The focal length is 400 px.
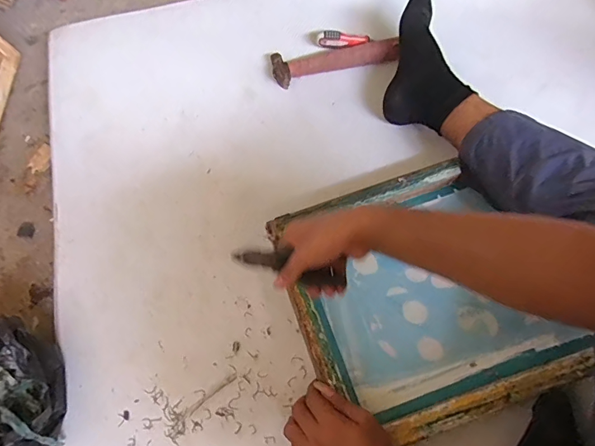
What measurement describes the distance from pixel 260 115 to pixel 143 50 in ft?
0.945

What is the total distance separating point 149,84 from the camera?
2.505ft

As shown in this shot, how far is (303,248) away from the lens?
1.567ft

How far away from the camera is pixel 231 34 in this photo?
794 mm

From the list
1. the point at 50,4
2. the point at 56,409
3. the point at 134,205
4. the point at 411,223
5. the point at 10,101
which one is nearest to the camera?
the point at 411,223

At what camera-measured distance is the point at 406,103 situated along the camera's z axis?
0.715 meters

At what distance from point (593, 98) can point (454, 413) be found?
26.59 inches

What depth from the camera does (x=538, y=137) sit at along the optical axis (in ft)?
1.923

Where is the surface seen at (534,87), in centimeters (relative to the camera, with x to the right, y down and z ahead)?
(48.1, -27.7, 86.5)

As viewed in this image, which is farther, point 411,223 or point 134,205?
point 134,205

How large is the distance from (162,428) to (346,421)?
252 millimetres

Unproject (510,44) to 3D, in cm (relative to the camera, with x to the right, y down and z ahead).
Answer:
(44.1, -37.2, 87.7)

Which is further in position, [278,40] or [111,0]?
[111,0]

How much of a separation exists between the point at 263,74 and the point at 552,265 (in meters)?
0.586

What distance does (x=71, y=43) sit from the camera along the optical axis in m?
0.782

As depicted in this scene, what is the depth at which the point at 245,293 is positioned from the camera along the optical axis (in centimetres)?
62.5

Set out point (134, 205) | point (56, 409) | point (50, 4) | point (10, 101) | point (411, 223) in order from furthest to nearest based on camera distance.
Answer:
point (50, 4) → point (10, 101) → point (134, 205) → point (56, 409) → point (411, 223)

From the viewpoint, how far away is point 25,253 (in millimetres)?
657

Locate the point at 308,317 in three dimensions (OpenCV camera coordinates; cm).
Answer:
(1.5, 13.5, 57.9)

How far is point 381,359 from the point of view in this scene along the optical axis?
0.591m

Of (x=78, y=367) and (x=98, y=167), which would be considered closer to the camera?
(x=78, y=367)

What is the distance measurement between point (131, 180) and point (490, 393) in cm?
62.0

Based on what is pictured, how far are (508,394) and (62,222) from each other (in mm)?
695
